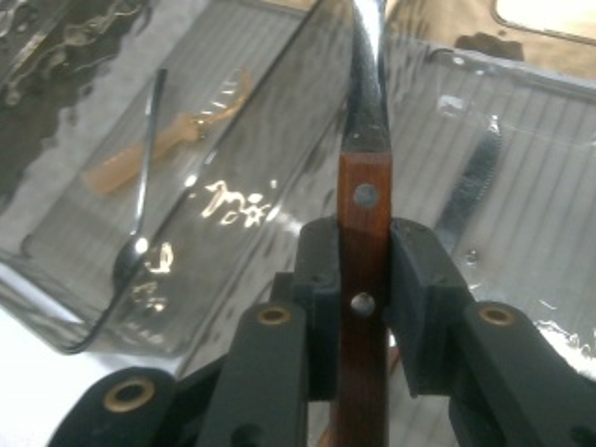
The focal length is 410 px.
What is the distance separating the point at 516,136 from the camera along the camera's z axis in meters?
0.229

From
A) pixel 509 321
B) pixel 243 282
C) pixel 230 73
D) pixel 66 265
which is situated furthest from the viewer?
pixel 230 73

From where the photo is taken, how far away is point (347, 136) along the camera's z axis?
85 mm

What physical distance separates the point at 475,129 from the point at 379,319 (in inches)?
7.59

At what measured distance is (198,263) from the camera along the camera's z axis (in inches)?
8.20

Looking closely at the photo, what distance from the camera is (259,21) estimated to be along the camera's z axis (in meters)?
0.314

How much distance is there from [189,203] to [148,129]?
0.414ft

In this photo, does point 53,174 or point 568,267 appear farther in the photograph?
point 53,174

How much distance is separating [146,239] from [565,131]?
263 mm

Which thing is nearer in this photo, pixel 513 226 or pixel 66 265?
pixel 513 226

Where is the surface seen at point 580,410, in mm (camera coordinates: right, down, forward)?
(33, 22, 45)

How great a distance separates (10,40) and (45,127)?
63 mm

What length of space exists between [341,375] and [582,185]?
199mm

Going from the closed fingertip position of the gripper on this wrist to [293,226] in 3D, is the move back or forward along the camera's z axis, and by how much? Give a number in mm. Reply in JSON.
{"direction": "forward", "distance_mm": 73}

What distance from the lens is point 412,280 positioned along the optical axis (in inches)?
2.83

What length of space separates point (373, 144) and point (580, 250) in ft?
0.578

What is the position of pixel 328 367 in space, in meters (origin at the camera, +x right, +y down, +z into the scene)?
(0.005, 0.025, 0.070)

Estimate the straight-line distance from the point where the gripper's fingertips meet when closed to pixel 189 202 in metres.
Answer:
0.096

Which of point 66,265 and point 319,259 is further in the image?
point 66,265

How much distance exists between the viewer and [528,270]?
202mm

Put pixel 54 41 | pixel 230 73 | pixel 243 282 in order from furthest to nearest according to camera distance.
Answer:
pixel 230 73 → pixel 54 41 → pixel 243 282

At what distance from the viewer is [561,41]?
8.51 inches

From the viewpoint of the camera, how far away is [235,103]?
28.9 cm

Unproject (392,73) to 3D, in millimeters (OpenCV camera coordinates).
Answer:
(51, -81, 216)

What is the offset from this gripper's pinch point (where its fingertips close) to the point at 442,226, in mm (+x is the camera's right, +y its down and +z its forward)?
(64, -5, 109)

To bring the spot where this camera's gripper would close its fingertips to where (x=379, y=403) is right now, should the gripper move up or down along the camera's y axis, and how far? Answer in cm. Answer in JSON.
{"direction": "down", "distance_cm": 3.2}

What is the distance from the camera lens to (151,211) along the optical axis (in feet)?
0.898
